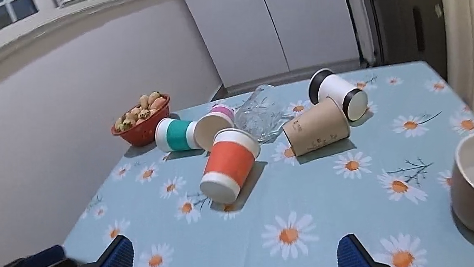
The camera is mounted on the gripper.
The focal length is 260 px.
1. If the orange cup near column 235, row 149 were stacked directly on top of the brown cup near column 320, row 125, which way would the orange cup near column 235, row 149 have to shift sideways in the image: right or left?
Right
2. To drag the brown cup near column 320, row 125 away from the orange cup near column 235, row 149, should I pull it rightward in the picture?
Yes
